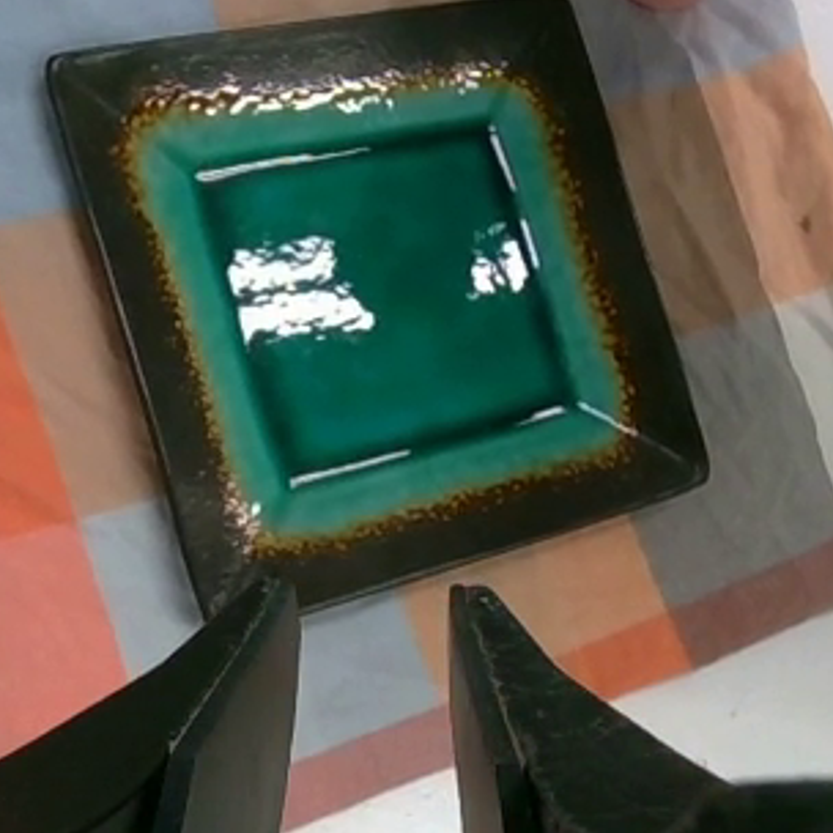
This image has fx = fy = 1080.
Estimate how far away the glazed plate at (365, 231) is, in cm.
40.2
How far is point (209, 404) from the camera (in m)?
0.371
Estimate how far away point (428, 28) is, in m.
0.415
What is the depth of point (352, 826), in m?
0.382
